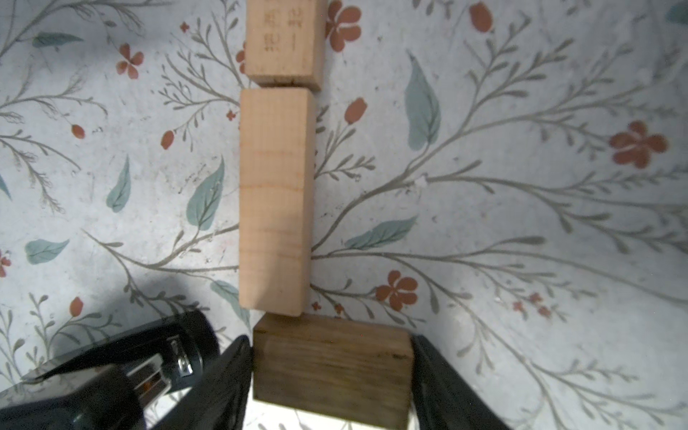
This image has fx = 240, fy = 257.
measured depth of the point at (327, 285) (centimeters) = 10.1
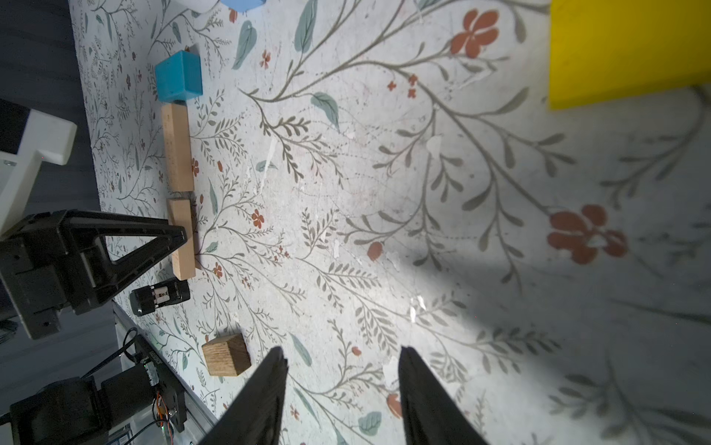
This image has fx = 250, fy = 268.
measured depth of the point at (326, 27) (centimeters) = 13.4
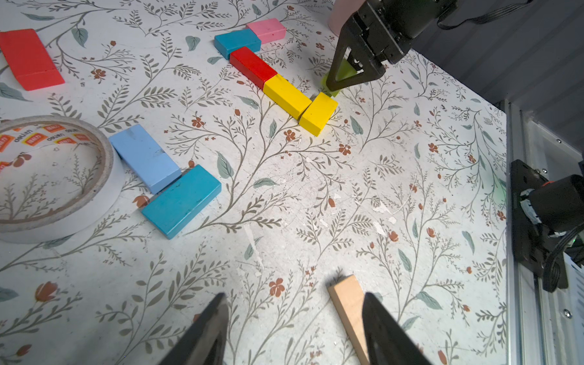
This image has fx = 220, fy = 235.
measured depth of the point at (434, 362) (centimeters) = 19.9
